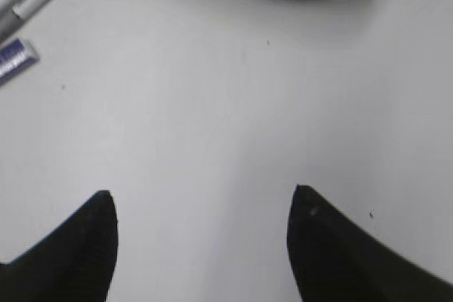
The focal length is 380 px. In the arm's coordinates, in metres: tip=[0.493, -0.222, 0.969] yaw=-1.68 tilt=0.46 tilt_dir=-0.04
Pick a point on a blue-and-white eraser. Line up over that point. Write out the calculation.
Blue-and-white eraser: pixel (2, 62)
Going straight down, the gripper lands at: (208, 178)
Offset right in the picture ≈ -0.154 m
Offset up in the picture ≈ 0.091 m
Picture right, in the arm's axes = (cos(yaw), sin(yaw)) = (cos(-1.68), sin(-1.68)) = (-0.109, -0.994)
Picture up, in the arm's axes = (-sin(yaw), cos(yaw)) = (0.994, -0.109)
Move = offset right * picture right + offset up * picture up = -0.154 * (-0.109, -0.994) + 0.091 * (0.994, -0.109) = (0.107, 0.143) m
New position = tip + move = (0.493, -0.222) + (0.107, 0.143) = (0.600, -0.079) m
Distance to move = sqrt(0.107^2 + 0.143^2) = 0.179 m
Already lined up (within 0.02 m)? 0.179 >= 0.02, so no
